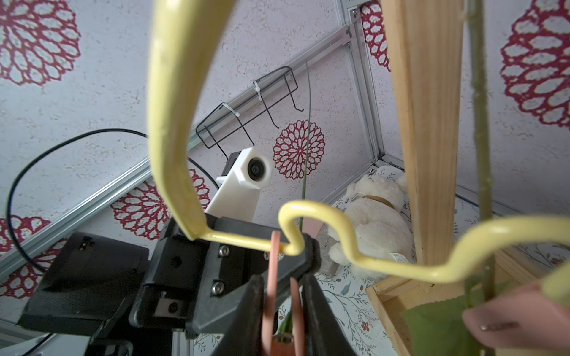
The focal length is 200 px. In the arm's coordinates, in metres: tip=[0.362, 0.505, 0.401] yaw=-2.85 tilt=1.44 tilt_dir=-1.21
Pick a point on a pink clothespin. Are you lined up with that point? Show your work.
Pink clothespin: at (272, 261)
Where the gripper would land if lowered vertically: (284, 287)
Gap right in the picture ~ 0.002 m
Gap up in the picture ~ 0.001 m
Picture right, in the arm's axes = (cos(yaw), sin(yaw)) = (cos(-2.85), sin(-2.85)) = (-0.958, -0.287)
Picture up, in the arm's axes = (-sin(yaw), cos(yaw)) = (0.287, -0.958)
Move = gap right * picture right + gap up * picture up = 0.002 * (-0.958, -0.287) + 0.001 * (0.287, -0.958) = (-0.002, -0.002) m
Goal = tip + move = (0.362, 0.505) + (-0.002, -0.002) = (0.360, 0.503) m
Length of the move = sqrt((-0.002)**2 + (-0.002)**2) = 0.003 m
Lined up (within 0.02 m)? 0.003 < 0.02, so yes
